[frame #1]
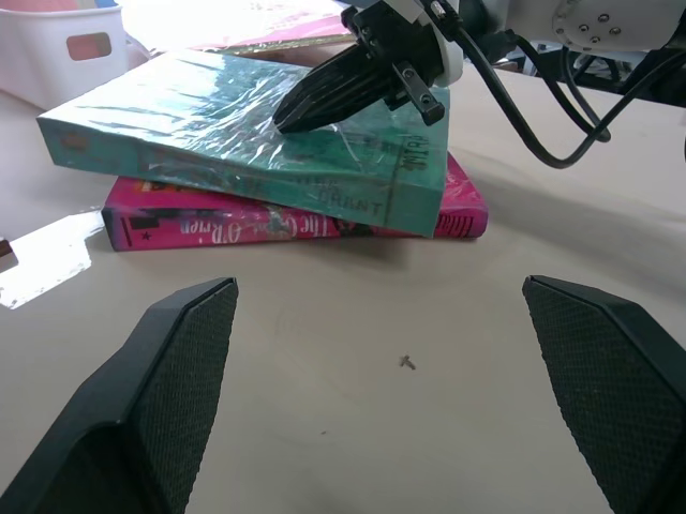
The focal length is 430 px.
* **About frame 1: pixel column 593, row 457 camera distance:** 75 millimetres.
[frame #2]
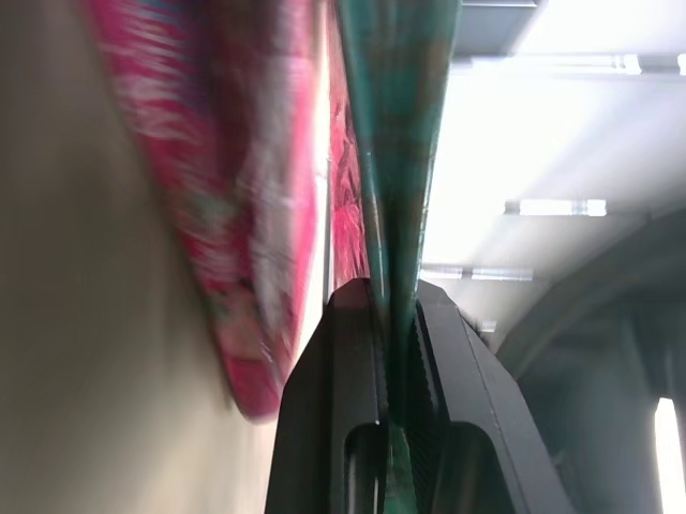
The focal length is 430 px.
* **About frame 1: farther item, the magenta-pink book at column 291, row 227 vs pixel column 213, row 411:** The magenta-pink book at column 291, row 227.
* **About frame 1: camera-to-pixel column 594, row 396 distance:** 76 millimetres.
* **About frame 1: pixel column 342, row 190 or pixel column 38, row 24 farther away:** Pixel column 38, row 24.
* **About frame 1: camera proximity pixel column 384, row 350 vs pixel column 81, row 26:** Pixel column 384, row 350.
